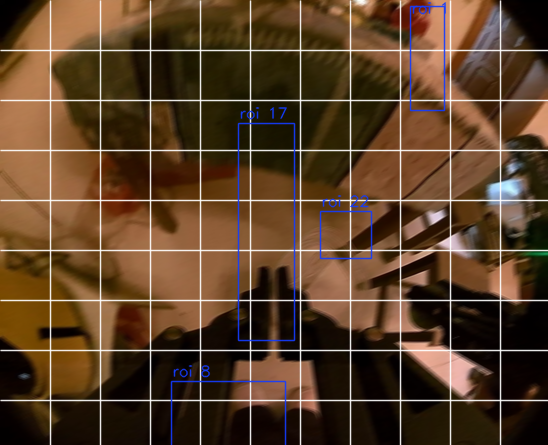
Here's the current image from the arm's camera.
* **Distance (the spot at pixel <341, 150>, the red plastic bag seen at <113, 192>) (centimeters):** 76.8
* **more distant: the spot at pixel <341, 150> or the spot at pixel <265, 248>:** spot at pixel <265, 248>
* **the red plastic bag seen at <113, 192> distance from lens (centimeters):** 60.5
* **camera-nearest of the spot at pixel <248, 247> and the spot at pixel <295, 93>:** spot at pixel <295, 93>
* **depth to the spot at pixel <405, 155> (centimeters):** 23.9
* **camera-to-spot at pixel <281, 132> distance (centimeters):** 24.5
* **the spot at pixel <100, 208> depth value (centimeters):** 63.8
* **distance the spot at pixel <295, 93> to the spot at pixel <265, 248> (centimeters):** 62.6
